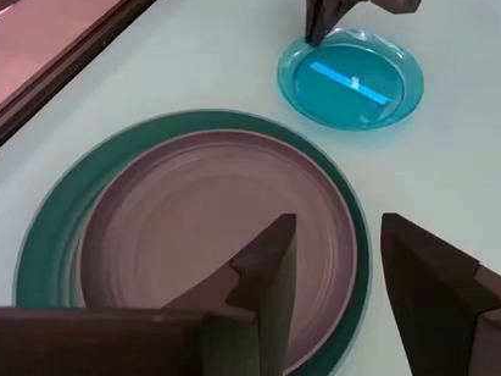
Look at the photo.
Operator: in gripper frame, up/down to the green plate at (44, 286)? Use centimetres.
Robot: 11.0 centimetres down
Operator: Need the left-right offset of the grey plate at (198, 194) wrt the fingertips. Use centimetres.
Robot: 9.2 centimetres left
Operator: Tell me the sideways offset of the green plate at (44, 286) relative to the end effector. Use centimetres.
Robot: 17.9 centimetres left
Operator: Project the fingertip-to-green plate at (44, 286) vector onto the approach axis: how long is it? Use centimetres.
Robot: 11.6 centimetres
